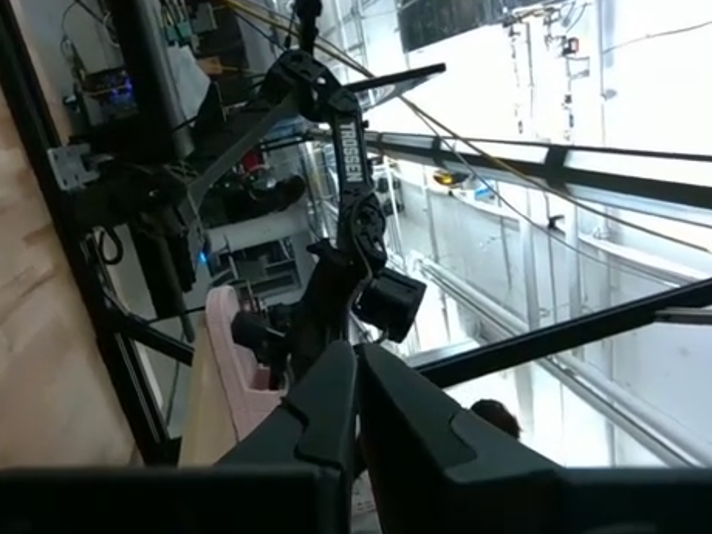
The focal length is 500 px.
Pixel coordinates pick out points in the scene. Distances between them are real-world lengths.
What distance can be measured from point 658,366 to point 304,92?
2.731 metres

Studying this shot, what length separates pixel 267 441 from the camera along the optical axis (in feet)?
0.205

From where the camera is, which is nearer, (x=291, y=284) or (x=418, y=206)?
(x=291, y=284)

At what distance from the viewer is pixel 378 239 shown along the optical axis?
606mm

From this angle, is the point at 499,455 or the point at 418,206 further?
the point at 418,206

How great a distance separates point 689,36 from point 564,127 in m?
0.727

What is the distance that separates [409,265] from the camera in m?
4.781

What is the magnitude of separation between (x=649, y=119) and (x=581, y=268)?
0.956 meters

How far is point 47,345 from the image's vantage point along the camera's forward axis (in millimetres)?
477

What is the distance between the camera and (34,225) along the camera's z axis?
52.2cm

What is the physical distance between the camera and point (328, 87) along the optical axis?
0.689 meters

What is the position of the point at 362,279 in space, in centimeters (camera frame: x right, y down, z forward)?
(0.7, 1.5, 58.5)

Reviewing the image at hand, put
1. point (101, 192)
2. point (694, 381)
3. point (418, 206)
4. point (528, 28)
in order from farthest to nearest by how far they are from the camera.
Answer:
1. point (418, 206)
2. point (528, 28)
3. point (694, 381)
4. point (101, 192)

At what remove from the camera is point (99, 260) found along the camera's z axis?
63.0 centimetres

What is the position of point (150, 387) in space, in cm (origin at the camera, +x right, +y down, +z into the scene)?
(-29.1, 17.1, 68.3)

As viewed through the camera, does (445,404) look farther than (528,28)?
No

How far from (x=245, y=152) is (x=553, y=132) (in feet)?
8.742

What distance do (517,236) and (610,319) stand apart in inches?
113.99

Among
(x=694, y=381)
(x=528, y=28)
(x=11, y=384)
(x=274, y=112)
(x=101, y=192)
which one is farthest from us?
(x=528, y=28)

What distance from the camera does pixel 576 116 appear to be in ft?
9.148

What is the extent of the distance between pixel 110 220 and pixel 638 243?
105.83 inches

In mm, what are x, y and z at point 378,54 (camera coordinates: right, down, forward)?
(169, -1687, 4040)

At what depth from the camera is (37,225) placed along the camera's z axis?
531 mm
